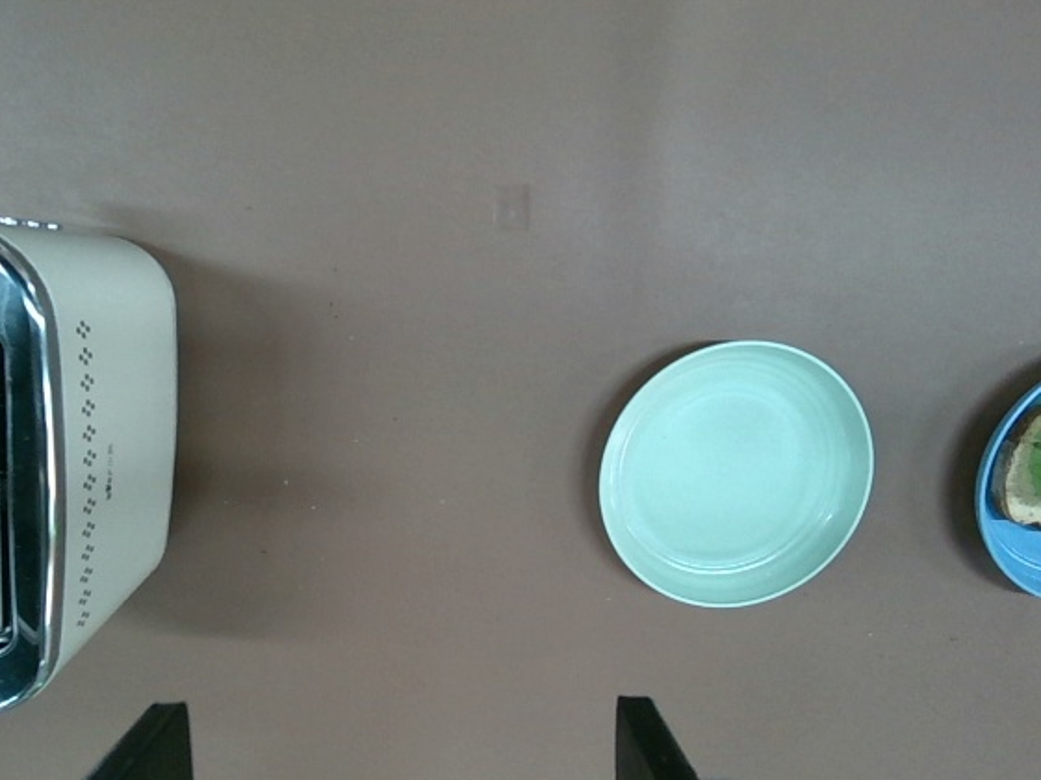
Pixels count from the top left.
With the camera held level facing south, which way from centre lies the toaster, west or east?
East
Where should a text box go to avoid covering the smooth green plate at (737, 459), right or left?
Left
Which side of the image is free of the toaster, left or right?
Right
